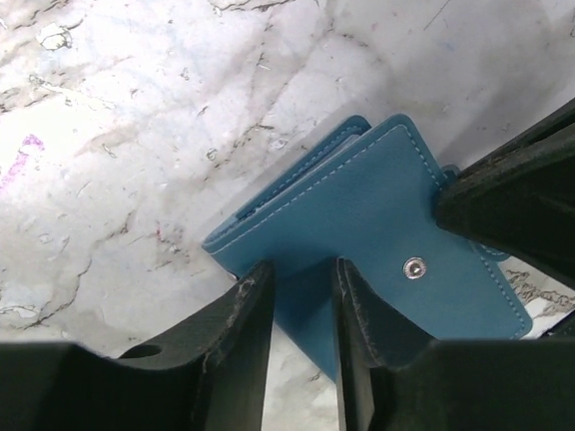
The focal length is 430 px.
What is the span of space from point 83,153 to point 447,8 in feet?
0.441

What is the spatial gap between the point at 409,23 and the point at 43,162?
0.428ft

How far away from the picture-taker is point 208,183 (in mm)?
152

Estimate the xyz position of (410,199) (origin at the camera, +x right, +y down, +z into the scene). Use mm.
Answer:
(42, -6, 144)

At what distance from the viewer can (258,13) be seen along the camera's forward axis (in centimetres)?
14.0

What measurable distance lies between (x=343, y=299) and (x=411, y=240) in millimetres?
54

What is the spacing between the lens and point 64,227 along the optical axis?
14.8 cm

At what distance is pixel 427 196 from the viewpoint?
0.144 metres

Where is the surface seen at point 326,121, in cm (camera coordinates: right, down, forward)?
(1.4, -3.4, 15.4)

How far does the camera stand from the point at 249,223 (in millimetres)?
146

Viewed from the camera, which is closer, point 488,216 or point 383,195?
point 488,216

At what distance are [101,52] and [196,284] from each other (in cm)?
8.3

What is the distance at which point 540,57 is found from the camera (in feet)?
0.532

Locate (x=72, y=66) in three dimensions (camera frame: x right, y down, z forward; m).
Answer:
(-0.065, -0.045, 0.136)

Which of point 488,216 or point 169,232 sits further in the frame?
point 169,232

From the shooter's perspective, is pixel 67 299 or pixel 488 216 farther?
pixel 67 299

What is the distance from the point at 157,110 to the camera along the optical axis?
5.63 inches

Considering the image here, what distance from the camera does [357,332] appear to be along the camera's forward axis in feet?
0.270

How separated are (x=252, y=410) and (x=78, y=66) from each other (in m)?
0.111

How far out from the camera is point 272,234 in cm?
14.7
